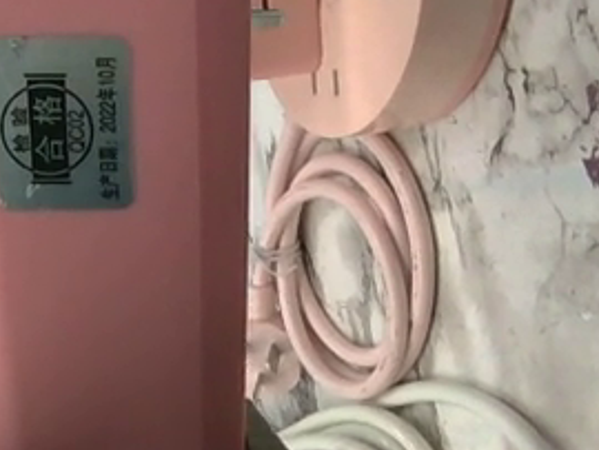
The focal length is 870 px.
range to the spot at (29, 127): 8 centimeters
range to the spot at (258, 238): 39 centimeters
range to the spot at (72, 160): 8 centimeters
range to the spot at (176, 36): 8 centimeters
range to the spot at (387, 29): 24 centimeters
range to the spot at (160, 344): 9 centimeters
